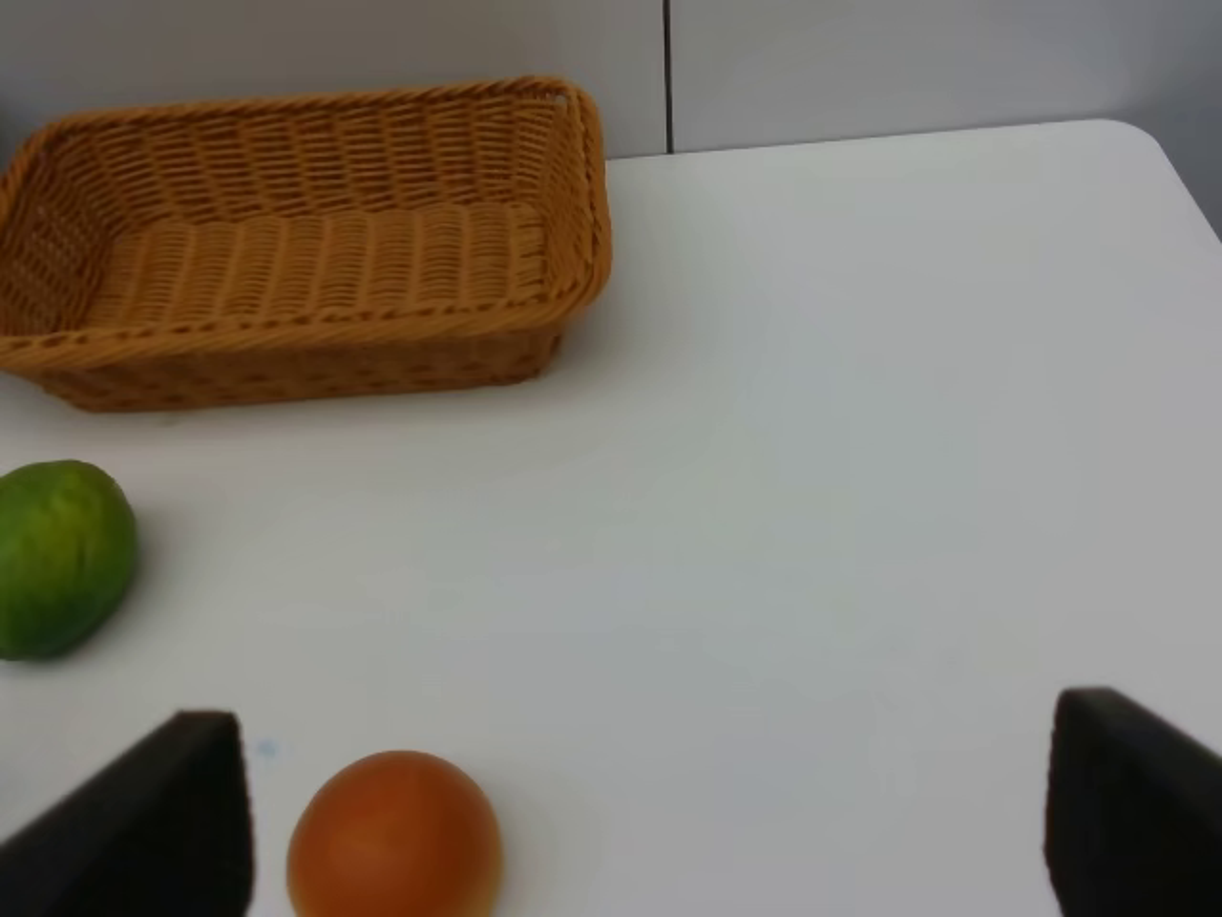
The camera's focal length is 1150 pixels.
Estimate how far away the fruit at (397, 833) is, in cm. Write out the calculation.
Actual size ≈ 6.2 cm
Edge pixels: (293, 833), (499, 833)
Size in pixels = 499 - 293 = 206 px
Distance = focal length · actual size / size in pixels = 1150 · 6.2 / 206 = 34.6 cm
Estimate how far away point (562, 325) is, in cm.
49.7
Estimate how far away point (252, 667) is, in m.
0.45
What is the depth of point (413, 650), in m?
0.45
